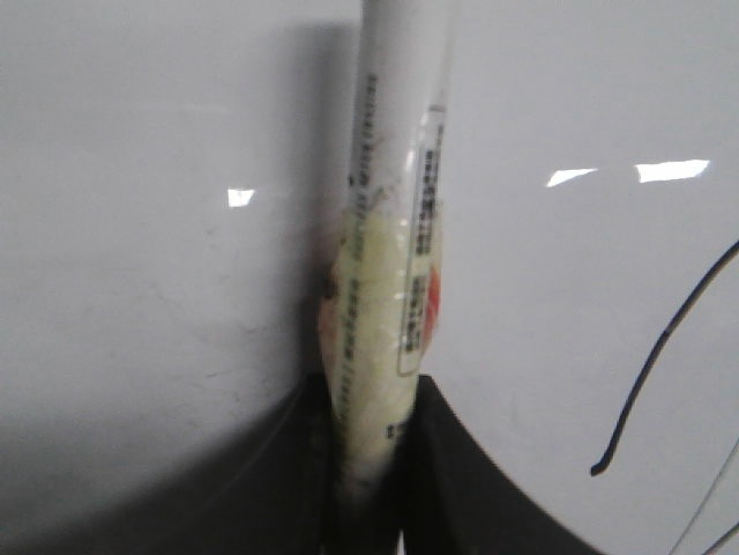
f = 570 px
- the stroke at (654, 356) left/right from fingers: right 0.068m
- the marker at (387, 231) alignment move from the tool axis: right 0.003m, then up 0.047m
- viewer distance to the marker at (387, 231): 0.080m
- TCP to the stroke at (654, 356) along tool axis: 0.020m
